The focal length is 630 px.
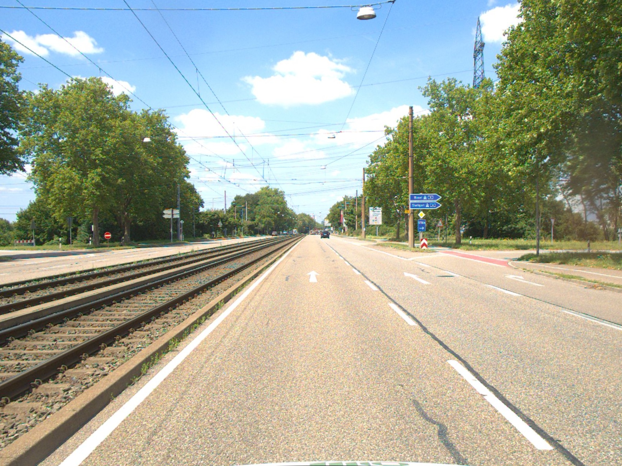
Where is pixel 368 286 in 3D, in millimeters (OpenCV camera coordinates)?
(1588, 1405, 17282)

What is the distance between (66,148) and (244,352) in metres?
63.6

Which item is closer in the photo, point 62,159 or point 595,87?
point 595,87

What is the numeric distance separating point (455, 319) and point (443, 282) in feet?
25.3

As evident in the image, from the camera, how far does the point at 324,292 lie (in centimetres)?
1539

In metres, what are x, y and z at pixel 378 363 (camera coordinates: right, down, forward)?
(0.77, 1.43, 7.20)

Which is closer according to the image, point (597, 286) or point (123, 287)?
point (123, 287)

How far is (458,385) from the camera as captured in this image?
6.36m

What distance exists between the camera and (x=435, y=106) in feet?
185

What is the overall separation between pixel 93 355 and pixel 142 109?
240 feet

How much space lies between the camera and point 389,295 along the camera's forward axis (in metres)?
15.1

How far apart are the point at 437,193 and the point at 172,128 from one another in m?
41.9

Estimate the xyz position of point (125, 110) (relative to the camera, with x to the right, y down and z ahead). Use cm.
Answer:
(-2033, -1283, 6933)

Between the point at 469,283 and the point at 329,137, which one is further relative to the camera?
the point at 329,137

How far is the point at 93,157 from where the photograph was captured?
62.7 metres

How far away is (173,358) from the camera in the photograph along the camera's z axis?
7.47 metres

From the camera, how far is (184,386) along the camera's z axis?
6206 mm

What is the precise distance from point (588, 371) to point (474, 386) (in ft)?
5.28

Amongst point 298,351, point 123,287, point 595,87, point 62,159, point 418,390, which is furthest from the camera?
point 62,159

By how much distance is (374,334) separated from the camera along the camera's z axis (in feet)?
30.9

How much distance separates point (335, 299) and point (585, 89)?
16253 millimetres

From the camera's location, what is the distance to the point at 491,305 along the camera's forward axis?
1323 cm

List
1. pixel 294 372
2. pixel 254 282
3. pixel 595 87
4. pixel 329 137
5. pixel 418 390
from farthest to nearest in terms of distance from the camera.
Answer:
pixel 329 137, pixel 595 87, pixel 254 282, pixel 294 372, pixel 418 390
